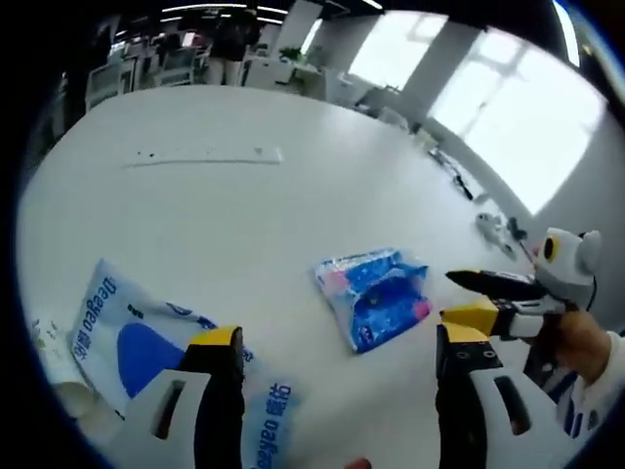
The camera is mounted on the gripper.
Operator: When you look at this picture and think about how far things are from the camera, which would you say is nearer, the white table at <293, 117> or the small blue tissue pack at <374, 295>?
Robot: small blue tissue pack
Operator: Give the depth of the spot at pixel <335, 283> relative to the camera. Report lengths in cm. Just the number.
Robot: 20.3
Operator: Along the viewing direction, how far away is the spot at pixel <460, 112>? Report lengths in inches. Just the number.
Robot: 66.4
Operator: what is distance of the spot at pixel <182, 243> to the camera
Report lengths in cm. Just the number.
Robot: 17.7
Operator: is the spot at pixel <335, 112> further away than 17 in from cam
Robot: yes
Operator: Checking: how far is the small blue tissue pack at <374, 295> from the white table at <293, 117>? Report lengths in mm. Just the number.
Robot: 530
